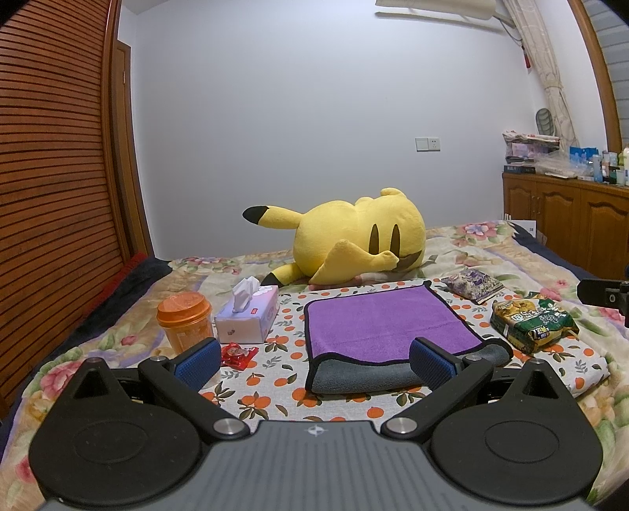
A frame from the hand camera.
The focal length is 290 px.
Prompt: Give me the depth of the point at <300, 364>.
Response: 43.8 cm

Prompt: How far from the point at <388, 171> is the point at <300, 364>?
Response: 156.9 cm

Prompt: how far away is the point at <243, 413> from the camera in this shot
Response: 33.9 cm

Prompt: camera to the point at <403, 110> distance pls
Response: 159.4 cm

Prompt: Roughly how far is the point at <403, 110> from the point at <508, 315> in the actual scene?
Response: 162.8 cm

